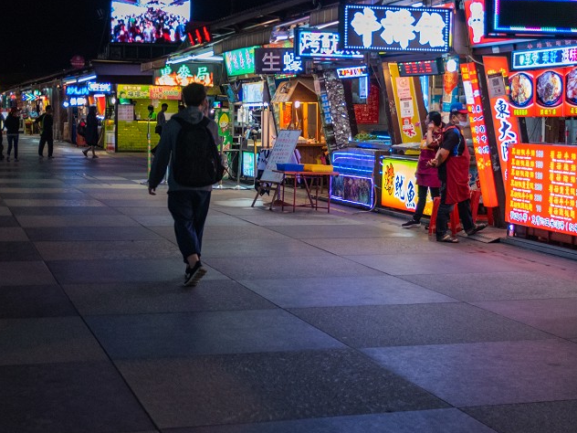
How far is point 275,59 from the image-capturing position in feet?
64.9

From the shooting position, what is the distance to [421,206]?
45.6 ft

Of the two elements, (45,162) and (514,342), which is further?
(45,162)

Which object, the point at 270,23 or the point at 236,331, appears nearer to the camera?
the point at 236,331

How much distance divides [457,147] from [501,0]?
8.25 ft

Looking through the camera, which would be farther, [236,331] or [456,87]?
[456,87]

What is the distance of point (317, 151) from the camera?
2050cm

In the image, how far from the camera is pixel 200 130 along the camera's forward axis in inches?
366

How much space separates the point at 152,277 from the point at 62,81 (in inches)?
1793

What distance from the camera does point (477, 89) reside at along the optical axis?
13.4 metres

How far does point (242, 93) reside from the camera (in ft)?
79.1

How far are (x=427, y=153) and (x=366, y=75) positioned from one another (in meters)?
5.48

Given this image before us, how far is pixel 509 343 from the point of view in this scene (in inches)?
275

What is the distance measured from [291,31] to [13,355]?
14013mm

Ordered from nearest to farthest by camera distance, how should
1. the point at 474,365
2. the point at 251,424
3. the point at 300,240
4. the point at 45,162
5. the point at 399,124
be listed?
1. the point at 251,424
2. the point at 474,365
3. the point at 300,240
4. the point at 399,124
5. the point at 45,162

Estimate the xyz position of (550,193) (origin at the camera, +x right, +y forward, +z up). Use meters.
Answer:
(3.29, 11.78, 0.29)

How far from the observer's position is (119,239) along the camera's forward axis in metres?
12.2

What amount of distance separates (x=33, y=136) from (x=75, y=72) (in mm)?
13869

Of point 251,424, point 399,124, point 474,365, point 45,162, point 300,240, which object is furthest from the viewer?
point 45,162

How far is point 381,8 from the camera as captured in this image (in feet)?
45.2

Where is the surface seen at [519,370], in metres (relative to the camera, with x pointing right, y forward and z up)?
(1.53, 6.22, -1.02)

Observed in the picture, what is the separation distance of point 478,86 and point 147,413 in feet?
30.9

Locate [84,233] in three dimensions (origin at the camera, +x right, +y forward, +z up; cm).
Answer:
(-277, 1278, -23)
